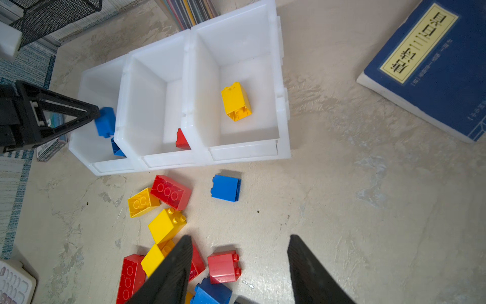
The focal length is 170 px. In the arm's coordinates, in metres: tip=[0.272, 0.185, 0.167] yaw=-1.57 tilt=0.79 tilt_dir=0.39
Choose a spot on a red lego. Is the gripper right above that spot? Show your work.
Red lego: at (225, 270)
Spot straight below the gripper: (279, 217)
Error right in the picture ≈ -0.073 m
Error up in the picture ≈ -0.064 m
Picture right, in the arm's axes = (cos(yaw), sin(yaw)) = (cos(-1.57), sin(-1.57)) = (0.001, -1.000)
Picture up, in the arm's axes = (-sin(yaw), cos(yaw)) = (1.000, 0.001)
Move = error right * picture right + error up * picture up = -0.073 * (0.001, -1.000) + (-0.064) * (1.000, 0.001) = (-0.064, 0.073) m
Target = tip + move = (0.272, 0.185) + (-0.064, 0.073) = (0.208, 0.258) m
Distance to move = sqrt((-0.064)^2 + 0.073^2) = 0.097 m
Lined up (within 0.02 m)? 0.097 >= 0.02, so no
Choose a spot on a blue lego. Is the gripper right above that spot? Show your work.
Blue lego: at (225, 190)
Spot straight below the gripper: (279, 217)
Error right in the picture ≈ -0.073 m
Error up in the picture ≈ 0.035 m
Picture right, in the arm's axes = (cos(yaw), sin(yaw)) = (cos(-1.57), sin(-1.57)) = (0.001, -1.000)
Picture up, in the arm's axes = (-sin(yaw), cos(yaw)) = (1.000, 0.001)
Move = error right * picture right + error up * picture up = -0.073 * (0.001, -1.000) + 0.035 * (1.000, 0.001) = (0.035, 0.073) m
Target = tip + move = (0.272, 0.185) + (0.035, 0.073) = (0.307, 0.258) m
Distance to move = sqrt(0.035^2 + 0.073^2) = 0.081 m
Lined up (within 0.02 m)? 0.081 >= 0.02, so no
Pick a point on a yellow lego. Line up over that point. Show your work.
Yellow lego: at (235, 97)
Spot straight below the gripper: (279, 217)
Error right in the picture ≈ -0.046 m
Error up in the picture ≈ 0.156 m
Picture right, in the arm's axes = (cos(yaw), sin(yaw)) = (cos(-1.57), sin(-1.57)) = (0.001, -1.000)
Picture up, in the arm's axes = (-sin(yaw), cos(yaw)) = (1.000, 0.001)
Move = error right * picture right + error up * picture up = -0.046 * (0.001, -1.000) + 0.156 * (1.000, 0.001) = (0.156, 0.046) m
Target = tip + move = (0.272, 0.185) + (0.156, 0.046) = (0.428, 0.231) m
Distance to move = sqrt(0.156^2 + 0.046^2) = 0.163 m
Lined up before the move (within 0.02 m)? 0.163 >= 0.02, so no
